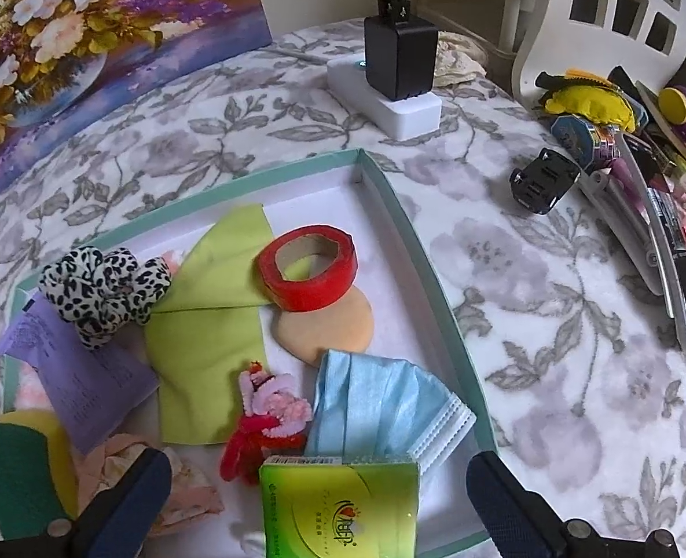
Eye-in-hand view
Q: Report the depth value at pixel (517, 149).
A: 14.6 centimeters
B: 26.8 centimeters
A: B
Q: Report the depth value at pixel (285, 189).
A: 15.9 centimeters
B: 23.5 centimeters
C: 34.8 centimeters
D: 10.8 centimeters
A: B
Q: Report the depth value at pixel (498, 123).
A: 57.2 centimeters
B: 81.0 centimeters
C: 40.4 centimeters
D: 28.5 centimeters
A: D
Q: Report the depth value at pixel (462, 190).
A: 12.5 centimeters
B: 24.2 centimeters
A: B
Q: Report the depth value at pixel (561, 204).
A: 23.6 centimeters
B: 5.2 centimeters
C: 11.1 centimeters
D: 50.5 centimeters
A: A
